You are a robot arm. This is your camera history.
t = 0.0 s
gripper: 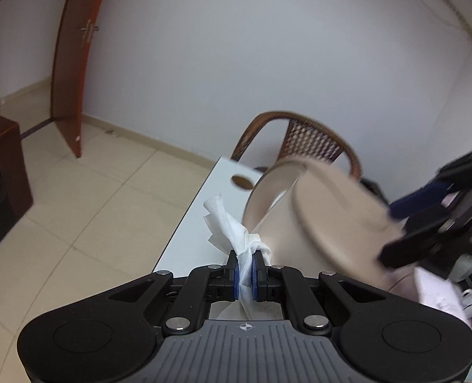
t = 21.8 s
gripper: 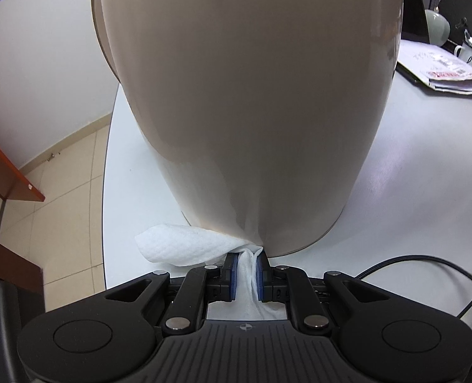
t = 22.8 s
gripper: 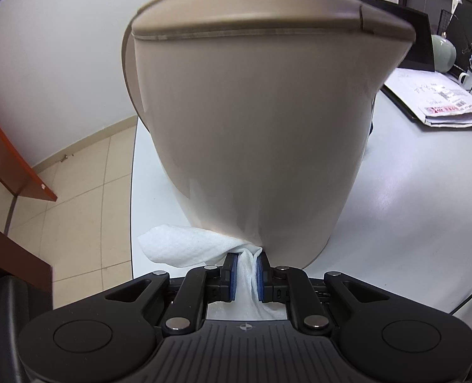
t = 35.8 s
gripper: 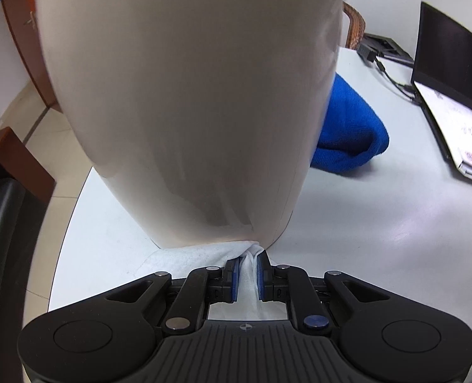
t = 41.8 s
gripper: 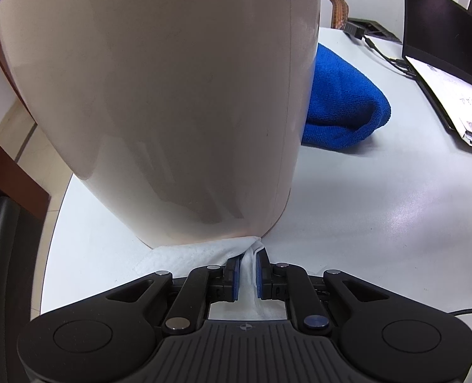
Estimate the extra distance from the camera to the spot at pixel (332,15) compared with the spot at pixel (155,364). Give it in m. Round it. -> 0.7 m
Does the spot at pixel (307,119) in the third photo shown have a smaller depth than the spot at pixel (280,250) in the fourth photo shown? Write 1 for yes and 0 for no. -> 1
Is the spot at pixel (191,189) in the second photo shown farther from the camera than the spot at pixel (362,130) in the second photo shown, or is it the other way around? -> the spot at pixel (191,189) in the second photo shown
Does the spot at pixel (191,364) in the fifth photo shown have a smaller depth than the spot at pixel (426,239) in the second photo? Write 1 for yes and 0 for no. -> 1
